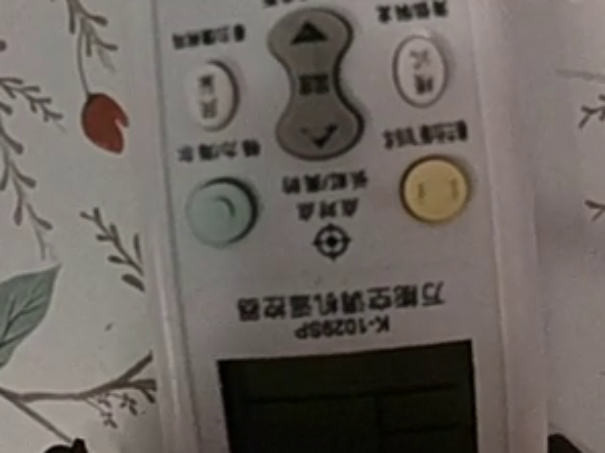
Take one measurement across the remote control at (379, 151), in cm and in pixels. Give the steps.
Physical span ≈ 4.9 cm
Edges: (143, 174), (519, 138)
Span in pixels = √((519 − 143)² + (174 − 138)²) = 378 px
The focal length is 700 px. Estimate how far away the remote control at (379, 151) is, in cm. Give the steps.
Distance from the camera = focal length × physical span ÷ span in pixels = 700 × 4.9 ÷ 378 = 9.1 cm
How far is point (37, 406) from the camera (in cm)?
10.6
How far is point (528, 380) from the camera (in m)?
0.08
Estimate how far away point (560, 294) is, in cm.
9.7
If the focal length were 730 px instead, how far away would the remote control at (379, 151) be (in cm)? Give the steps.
Distance from the camera = focal length × physical span ÷ span in pixels = 730 × 4.9 ÷ 378 = 9.5 cm
